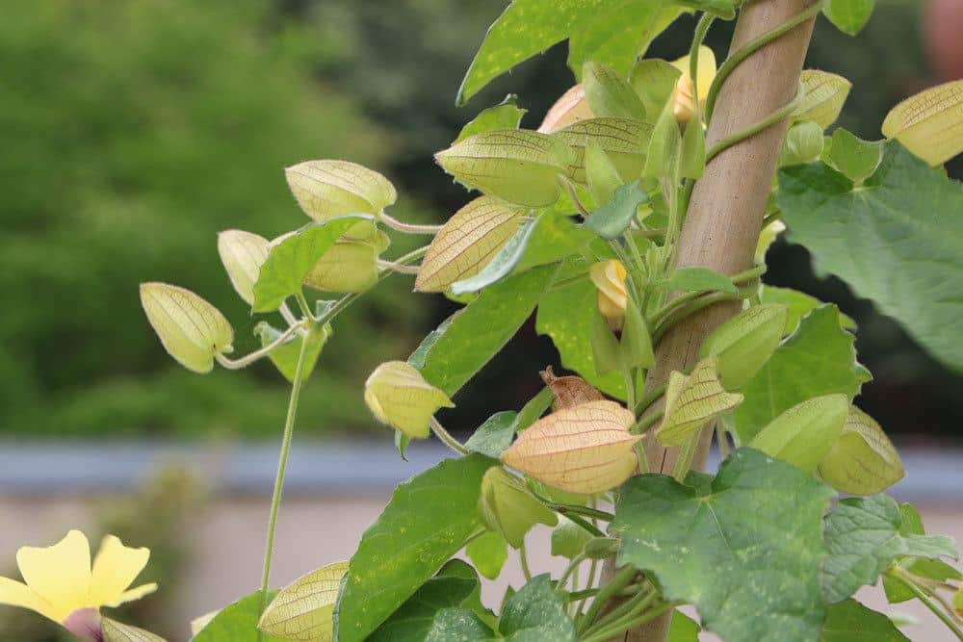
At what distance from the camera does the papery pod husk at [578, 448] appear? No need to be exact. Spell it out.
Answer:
twenty-nine centimetres
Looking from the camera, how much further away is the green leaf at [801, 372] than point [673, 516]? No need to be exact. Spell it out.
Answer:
five centimetres
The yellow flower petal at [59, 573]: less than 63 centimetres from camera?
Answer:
yes
